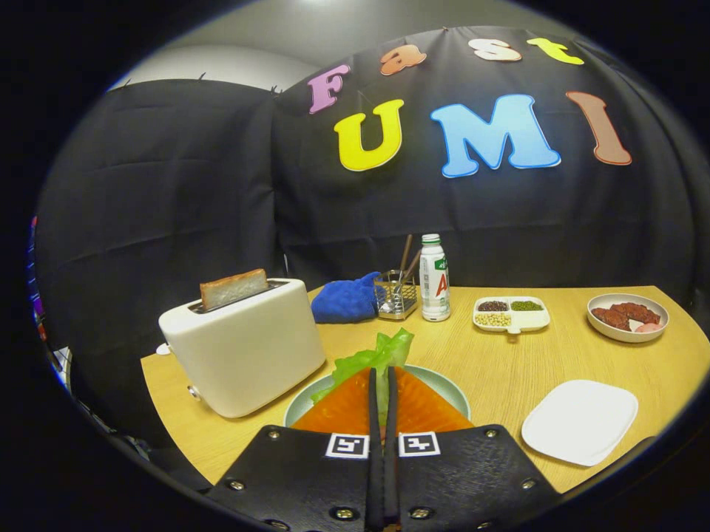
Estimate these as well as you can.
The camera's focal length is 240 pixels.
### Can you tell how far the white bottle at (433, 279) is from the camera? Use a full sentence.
The white bottle at (433, 279) has a depth from the camera of 47.1 centimeters.

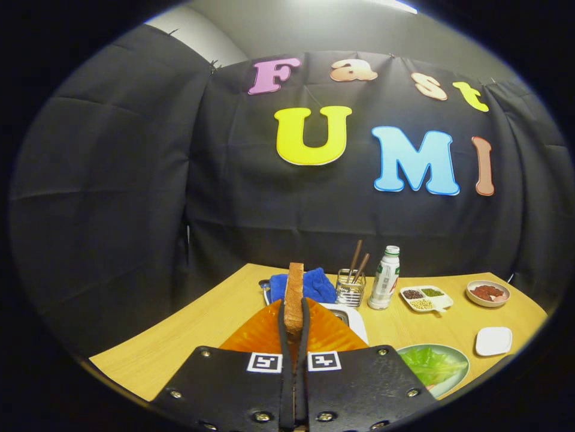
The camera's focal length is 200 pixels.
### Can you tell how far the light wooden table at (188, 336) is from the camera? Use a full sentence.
The light wooden table at (188, 336) has a depth from the camera of 28.7 centimeters.

